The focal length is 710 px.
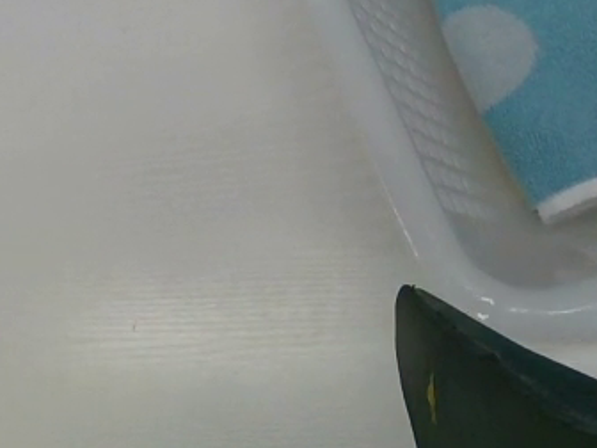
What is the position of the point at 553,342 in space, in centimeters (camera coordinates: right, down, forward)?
(10.2, 4.8, 29.8)

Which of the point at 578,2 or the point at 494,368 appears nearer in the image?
the point at 494,368

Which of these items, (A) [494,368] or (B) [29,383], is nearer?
(A) [494,368]

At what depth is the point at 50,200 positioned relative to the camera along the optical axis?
378 millimetres

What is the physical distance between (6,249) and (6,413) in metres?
0.090

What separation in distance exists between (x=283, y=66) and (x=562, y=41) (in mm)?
134

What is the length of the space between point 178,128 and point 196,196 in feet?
0.127

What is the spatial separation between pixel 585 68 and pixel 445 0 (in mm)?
62

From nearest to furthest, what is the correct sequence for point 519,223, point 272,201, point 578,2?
1. point 578,2
2. point 519,223
3. point 272,201

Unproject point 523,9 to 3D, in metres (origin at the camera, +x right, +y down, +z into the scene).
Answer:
(0.085, -0.082, 0.279)

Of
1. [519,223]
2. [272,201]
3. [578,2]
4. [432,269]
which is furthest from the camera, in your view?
[272,201]

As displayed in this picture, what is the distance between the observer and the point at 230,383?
332mm

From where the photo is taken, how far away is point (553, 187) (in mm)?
261

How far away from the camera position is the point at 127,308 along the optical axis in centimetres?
35.3

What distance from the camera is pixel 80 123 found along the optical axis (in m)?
0.381

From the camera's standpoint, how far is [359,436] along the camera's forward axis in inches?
12.31

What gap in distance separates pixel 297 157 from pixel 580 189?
0.438 feet

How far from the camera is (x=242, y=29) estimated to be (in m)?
0.364

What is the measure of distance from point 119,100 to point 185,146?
0.165 ft

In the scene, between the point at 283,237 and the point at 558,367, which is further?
the point at 283,237

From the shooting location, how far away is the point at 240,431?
0.327 m

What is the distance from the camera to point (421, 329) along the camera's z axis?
135mm

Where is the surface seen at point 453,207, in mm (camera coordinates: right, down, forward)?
(50, -6, 238)
